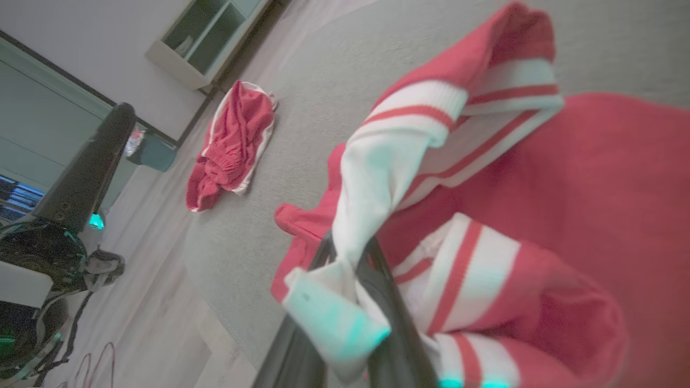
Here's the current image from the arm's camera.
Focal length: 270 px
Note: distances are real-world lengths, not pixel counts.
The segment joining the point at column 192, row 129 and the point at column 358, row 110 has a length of 235.3 centimeters.
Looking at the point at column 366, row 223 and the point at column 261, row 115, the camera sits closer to the point at column 366, row 223.
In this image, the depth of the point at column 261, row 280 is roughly 25.6 centimeters.
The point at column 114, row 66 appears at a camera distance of 163.7 centimeters.
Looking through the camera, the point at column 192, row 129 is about 214.5 centimeters away.
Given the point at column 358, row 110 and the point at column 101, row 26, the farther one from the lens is the point at column 101, row 26.
